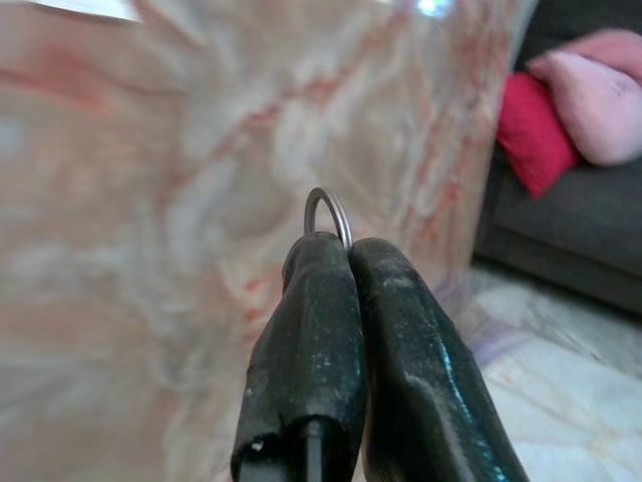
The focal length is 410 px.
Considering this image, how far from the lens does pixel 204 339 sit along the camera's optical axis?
0.746 ft

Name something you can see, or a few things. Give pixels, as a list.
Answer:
- thin metal ring [329, 217]

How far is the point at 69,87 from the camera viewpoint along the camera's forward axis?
0.137 meters

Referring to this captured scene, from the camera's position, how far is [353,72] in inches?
10.84

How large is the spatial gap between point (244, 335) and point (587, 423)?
999 millimetres

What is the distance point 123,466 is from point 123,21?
0.204 metres

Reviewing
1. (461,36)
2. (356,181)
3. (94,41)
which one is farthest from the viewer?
(461,36)

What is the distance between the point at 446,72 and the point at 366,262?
0.398 metres

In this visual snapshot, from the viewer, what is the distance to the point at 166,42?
0.526 feet

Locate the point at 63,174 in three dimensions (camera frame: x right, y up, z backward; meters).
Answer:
(-0.090, 0.022, -0.143)

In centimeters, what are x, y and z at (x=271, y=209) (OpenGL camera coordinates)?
(-2.8, 1.6, -24.4)

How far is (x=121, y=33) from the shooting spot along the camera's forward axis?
0.146 metres

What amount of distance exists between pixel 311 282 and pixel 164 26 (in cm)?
14.0

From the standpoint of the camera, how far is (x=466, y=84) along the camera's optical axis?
479 mm

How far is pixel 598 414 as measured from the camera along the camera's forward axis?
93.3cm

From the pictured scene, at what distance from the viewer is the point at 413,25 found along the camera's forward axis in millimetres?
327

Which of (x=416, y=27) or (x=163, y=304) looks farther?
(x=416, y=27)

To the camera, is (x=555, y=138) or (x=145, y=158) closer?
(x=145, y=158)
